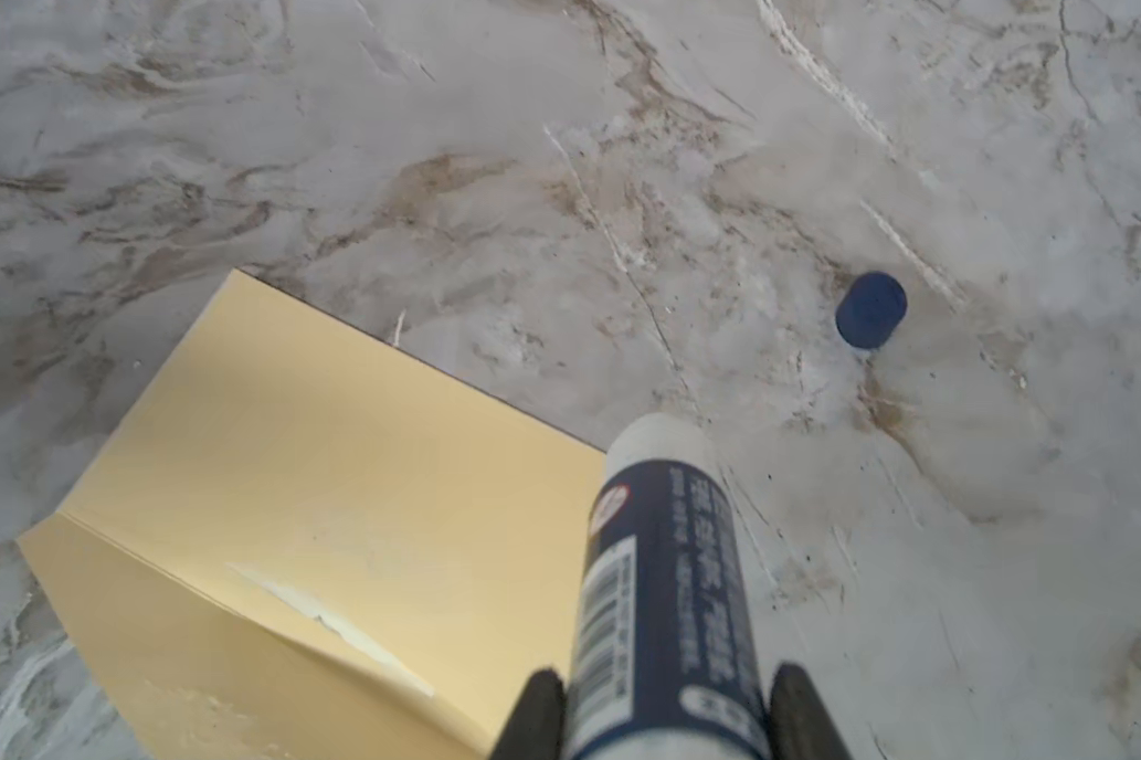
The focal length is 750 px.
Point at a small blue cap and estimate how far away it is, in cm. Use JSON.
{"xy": [869, 310], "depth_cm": 31.5}
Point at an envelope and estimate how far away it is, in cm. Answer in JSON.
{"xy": [312, 476], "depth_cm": 30.3}
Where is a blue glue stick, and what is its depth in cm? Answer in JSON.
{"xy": [662, 542], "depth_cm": 10.7}
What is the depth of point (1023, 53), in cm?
39.9
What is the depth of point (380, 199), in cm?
35.4
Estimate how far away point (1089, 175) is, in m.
0.370
